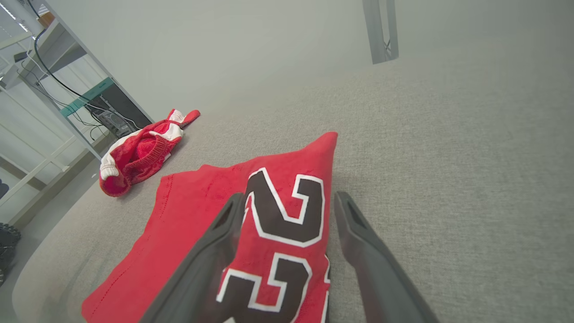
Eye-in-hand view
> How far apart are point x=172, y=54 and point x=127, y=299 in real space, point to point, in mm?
810 mm
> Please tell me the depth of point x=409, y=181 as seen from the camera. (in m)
0.16 m
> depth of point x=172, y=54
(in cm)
76 cm
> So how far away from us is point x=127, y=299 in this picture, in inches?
7 in
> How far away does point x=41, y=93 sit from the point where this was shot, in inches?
48 in
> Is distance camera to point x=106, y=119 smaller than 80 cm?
no
